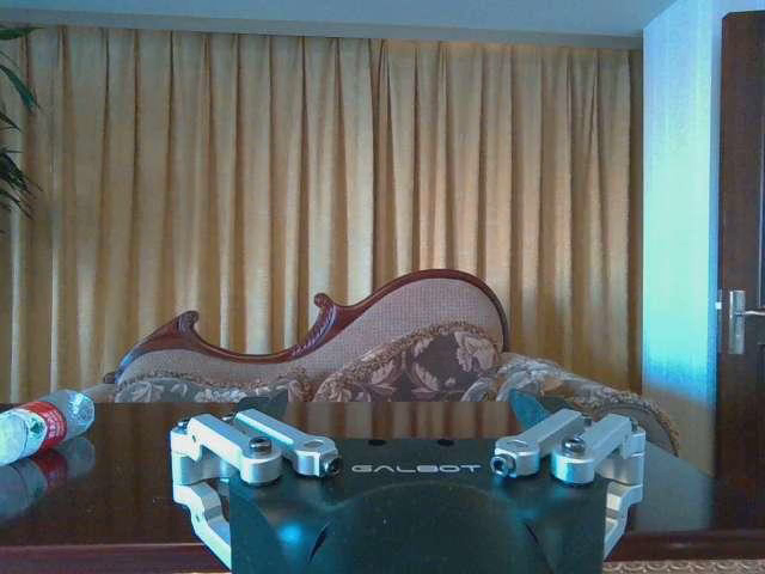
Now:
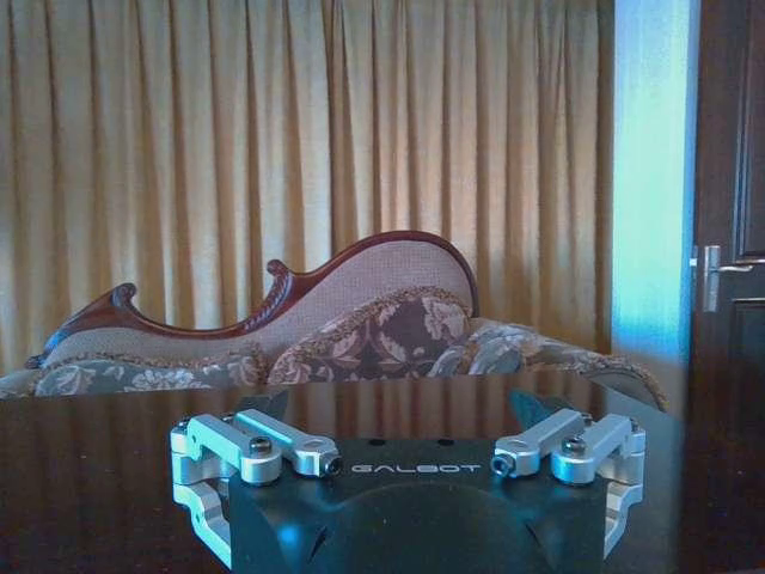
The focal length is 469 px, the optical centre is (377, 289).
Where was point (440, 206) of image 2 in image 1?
[475, 246]
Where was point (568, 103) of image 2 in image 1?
[600, 149]
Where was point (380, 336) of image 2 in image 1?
[415, 366]
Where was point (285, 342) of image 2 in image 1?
[328, 369]
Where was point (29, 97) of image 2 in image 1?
[116, 147]
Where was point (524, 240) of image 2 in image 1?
[556, 279]
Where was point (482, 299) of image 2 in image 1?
[513, 335]
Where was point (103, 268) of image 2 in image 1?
[169, 297]
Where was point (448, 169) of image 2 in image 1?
[484, 210]
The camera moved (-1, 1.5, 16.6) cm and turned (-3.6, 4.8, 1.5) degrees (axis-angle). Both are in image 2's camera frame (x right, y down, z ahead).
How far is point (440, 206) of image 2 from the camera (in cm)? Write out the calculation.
Match in image 1: (475, 246)
Lens distortion: small
Corrected for the turn = (475, 246) rotated by (3.6, -4.8, -1.5) degrees = (434, 215)
Shift in y = 215 - 206 = 9 px, too small to triangulate
Depth by eye ≈ 248.6 cm
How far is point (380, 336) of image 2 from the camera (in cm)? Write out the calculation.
Match in image 1: (415, 366)
Lens distortion: small
Corrected for the turn = (415, 366) rotated by (3.6, -4.8, -1.5) degrees = (377, 335)
Shift in x = 377 - 380 = -3 px, too small to triangulate
Depth by eye ≈ 160.4 cm
